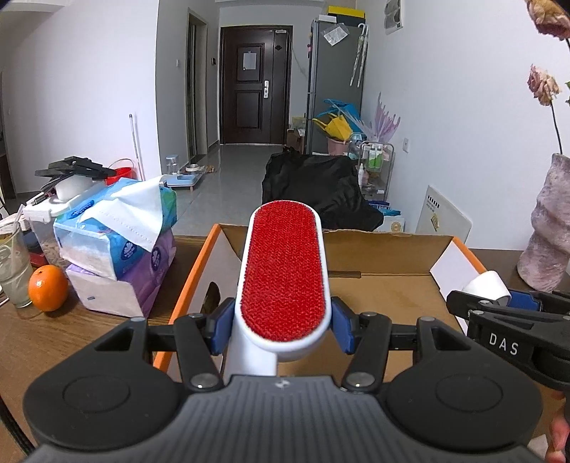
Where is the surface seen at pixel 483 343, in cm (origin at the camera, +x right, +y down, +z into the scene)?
(11.1, 5.9, 10.8)

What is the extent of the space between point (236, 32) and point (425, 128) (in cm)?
381.6

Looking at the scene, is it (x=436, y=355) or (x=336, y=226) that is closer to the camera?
(x=436, y=355)

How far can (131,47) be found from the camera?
1720 mm

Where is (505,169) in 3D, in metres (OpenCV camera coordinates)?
(0.795, -0.243, 0.684)

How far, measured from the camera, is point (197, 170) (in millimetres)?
2794

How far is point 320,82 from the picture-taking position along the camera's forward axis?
7.894 feet

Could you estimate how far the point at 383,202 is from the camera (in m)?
1.818

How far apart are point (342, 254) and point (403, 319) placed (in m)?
0.117

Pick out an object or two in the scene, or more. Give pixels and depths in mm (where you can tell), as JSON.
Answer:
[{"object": "glass", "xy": [13, 271]}, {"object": "open cardboard box", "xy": [385, 246], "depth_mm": 338}, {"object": "wooden table", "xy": [53, 342]}]

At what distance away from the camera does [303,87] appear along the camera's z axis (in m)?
3.936

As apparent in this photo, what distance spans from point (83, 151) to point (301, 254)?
124.19 inches

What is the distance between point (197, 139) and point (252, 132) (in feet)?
3.888

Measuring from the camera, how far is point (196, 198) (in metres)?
2.414

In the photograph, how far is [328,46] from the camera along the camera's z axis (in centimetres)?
218.5

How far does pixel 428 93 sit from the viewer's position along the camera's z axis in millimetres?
1180

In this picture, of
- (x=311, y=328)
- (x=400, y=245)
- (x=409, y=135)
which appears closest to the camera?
(x=311, y=328)

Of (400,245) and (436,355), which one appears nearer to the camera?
(436,355)
